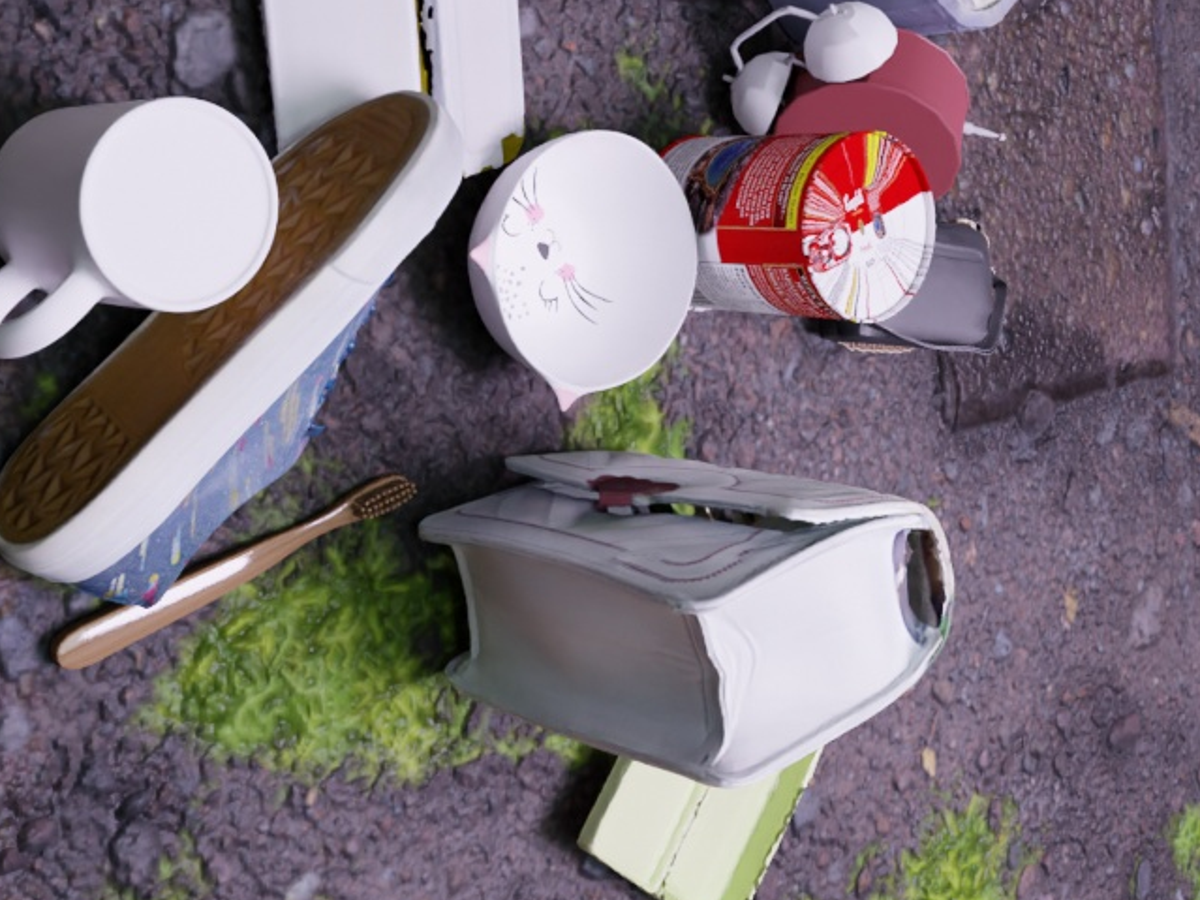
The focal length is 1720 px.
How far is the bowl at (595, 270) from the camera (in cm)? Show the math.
Opposite edges: (571, 132), (571, 407)
Actual size ≈ 12.3 cm
Size in the image = 407 - 132 = 275 px
Depth = focal length * actual size / size in the image = 1720 * 12.3 / 275 = 76.9 cm
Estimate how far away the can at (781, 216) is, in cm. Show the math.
Opposite edges: (694, 226), (936, 226)
Actual size ≈ 11.4 cm
Size in the image = 936 - 694 = 242 px
Depth = focal length * actual size / size in the image = 1720 * 11.4 / 242 = 81.0 cm
